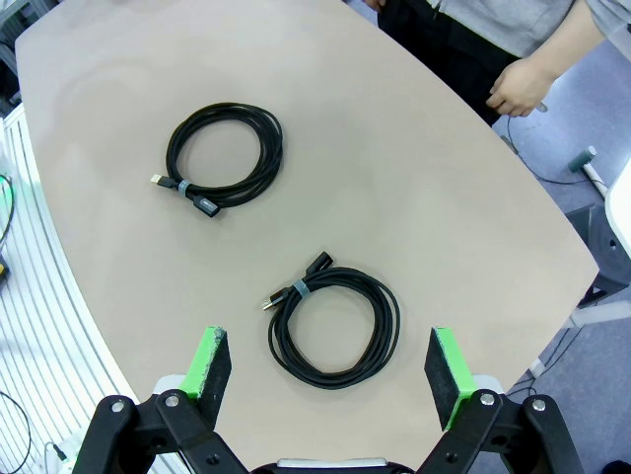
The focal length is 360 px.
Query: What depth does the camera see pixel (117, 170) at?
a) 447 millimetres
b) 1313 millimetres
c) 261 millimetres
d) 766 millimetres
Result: a)
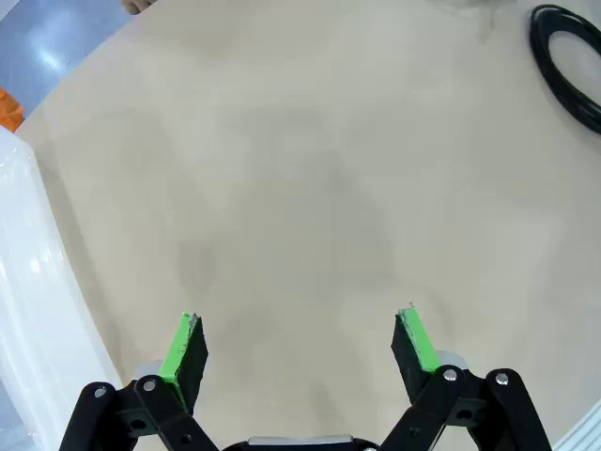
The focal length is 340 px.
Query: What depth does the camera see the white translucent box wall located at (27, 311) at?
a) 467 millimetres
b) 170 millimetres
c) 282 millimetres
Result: b)
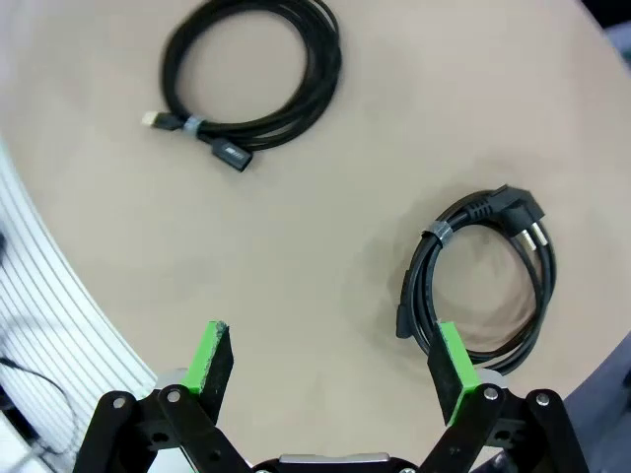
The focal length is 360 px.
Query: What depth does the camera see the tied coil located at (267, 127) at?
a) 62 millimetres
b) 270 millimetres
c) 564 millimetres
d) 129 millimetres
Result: b)
